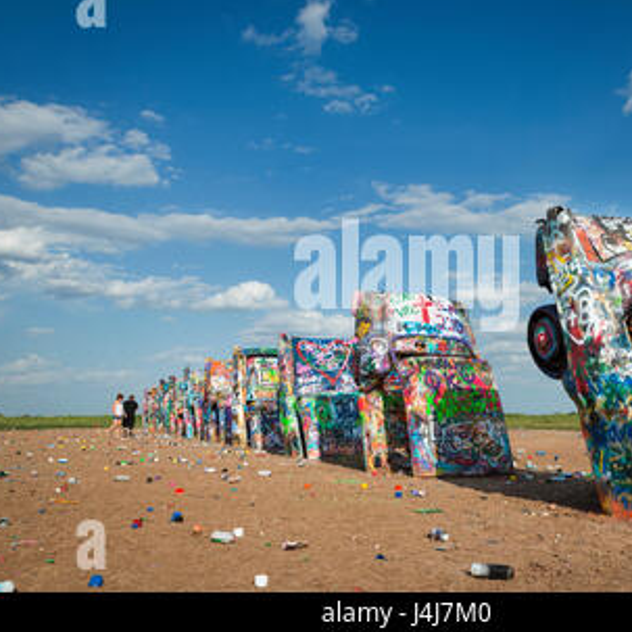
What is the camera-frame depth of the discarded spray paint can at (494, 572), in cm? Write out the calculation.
Opposite edges: (468, 570), (514, 572)
Physical size across the line of sight ≈ 35.7 cm
Size in pixels = sqrt((514 - 468)^2 + (572 - 570)^2) = 46 px
Focal length ≈ 620 px
Distance = focal length * physical size / size in pixels = 620 * 35.7 / 46 = 481.2 cm
